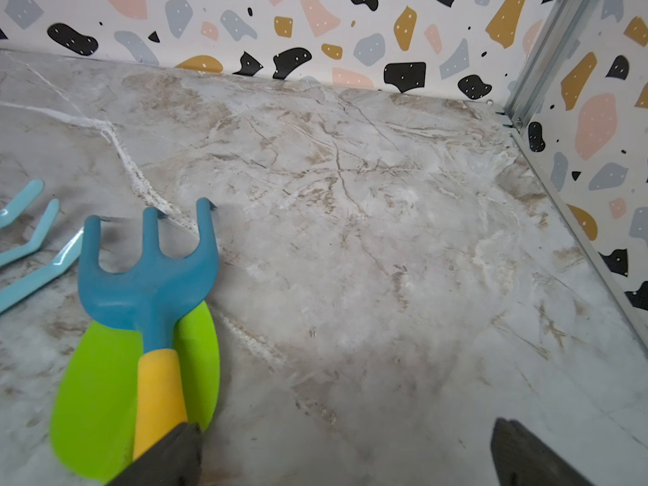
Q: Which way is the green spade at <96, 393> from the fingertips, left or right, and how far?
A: 122 millimetres to the left
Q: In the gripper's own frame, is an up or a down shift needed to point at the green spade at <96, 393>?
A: down
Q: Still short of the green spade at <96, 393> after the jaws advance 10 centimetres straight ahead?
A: no
